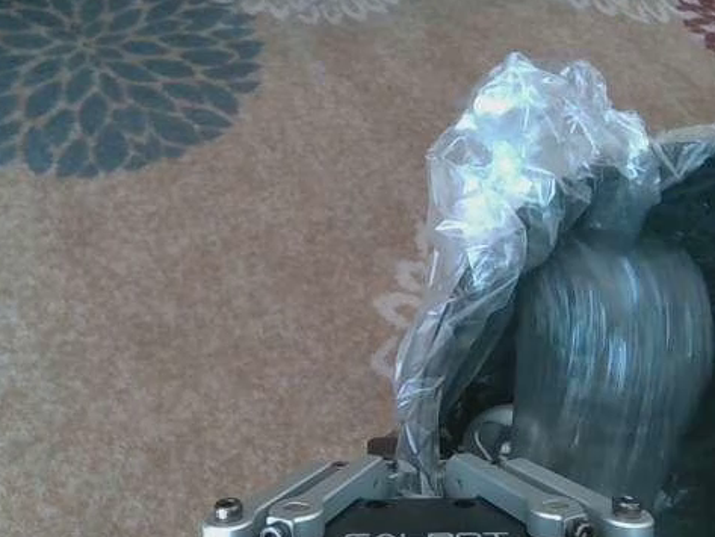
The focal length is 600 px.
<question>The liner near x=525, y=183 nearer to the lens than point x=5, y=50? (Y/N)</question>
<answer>Y.</answer>
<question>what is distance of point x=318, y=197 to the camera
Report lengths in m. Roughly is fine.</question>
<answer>0.60</answer>
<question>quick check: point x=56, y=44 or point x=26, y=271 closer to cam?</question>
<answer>point x=26, y=271</answer>
